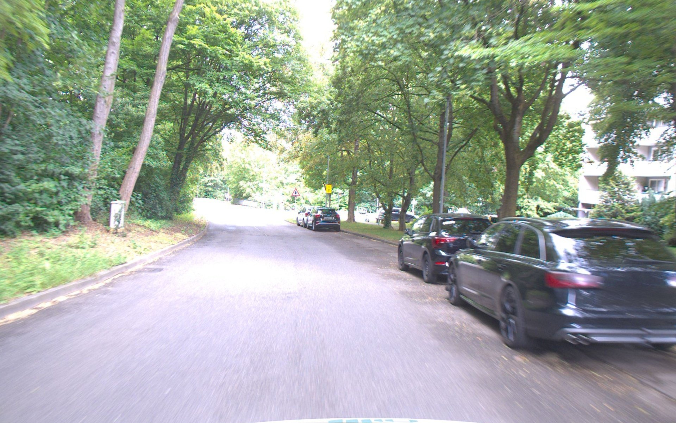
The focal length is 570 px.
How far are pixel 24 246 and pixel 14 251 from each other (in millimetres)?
342

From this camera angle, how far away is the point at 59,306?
28.5 feet

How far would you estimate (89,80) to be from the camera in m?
18.1

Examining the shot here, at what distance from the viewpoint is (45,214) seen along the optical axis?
14875 mm

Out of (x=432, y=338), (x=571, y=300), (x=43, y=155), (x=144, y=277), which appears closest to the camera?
(x=571, y=300)

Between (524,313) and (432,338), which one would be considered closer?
(524,313)

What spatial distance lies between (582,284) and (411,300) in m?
4.34

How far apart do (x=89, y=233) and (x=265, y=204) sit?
5969 centimetres

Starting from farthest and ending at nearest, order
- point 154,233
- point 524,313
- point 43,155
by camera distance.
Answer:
point 154,233 → point 43,155 → point 524,313

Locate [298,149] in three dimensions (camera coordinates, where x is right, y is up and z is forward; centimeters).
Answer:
(-359, 441, 4522)

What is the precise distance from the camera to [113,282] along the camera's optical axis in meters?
11.6

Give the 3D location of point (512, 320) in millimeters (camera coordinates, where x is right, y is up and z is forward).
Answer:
(1948, -1230, 6539)

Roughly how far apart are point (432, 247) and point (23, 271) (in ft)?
25.8

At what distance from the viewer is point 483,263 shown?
26.1 feet

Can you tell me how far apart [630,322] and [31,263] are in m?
10.2

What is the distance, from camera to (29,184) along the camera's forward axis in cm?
1392

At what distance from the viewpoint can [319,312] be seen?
8.54m

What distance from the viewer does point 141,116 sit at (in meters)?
23.2

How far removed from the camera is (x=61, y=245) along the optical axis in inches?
559

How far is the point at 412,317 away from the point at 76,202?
12.7m

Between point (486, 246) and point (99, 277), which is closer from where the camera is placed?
point (486, 246)

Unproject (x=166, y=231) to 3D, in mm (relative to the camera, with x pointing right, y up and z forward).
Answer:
(-7618, -966, 24496)

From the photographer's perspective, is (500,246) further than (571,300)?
Yes
